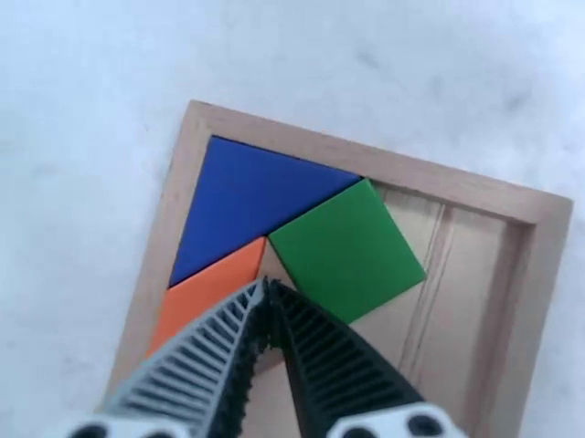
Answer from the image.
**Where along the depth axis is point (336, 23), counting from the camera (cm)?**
It's about 14.7 centimetres away.

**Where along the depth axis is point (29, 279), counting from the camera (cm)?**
It's about 14.0 centimetres away.

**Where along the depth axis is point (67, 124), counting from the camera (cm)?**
It's about 14.2 centimetres away.

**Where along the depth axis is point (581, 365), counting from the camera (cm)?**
It's about 12.6 centimetres away.

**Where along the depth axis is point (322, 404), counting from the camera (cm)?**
It's about 8.3 centimetres away.

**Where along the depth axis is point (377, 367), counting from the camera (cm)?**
It's about 9.0 centimetres away.

